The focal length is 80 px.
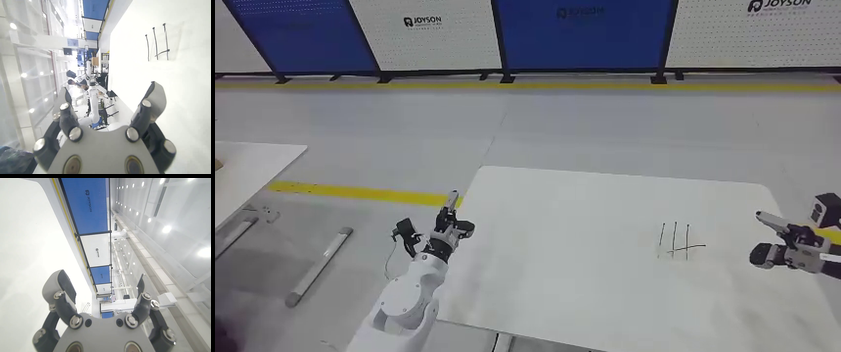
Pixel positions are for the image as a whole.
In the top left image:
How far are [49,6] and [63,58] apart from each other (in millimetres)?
2977

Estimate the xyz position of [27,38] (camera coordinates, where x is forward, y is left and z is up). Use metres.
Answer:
(3.805, 4.152, 2.331)

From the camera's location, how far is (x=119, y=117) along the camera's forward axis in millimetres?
2312

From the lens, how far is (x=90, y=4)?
2712 millimetres

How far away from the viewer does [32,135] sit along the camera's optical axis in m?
3.458

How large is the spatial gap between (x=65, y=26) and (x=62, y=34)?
0.554 meters

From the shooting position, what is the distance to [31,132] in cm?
342.0

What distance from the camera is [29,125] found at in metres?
3.389

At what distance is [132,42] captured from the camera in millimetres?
411

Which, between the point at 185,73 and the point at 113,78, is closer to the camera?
the point at 185,73

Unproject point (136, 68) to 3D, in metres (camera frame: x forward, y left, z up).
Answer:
(0.379, -0.151, 0.076)

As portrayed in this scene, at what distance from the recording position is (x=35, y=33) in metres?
4.051

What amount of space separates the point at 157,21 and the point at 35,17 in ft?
21.584

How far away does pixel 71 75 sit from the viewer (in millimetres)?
1974

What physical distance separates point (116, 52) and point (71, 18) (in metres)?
6.437

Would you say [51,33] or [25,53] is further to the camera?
[51,33]

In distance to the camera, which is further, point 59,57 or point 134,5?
point 59,57
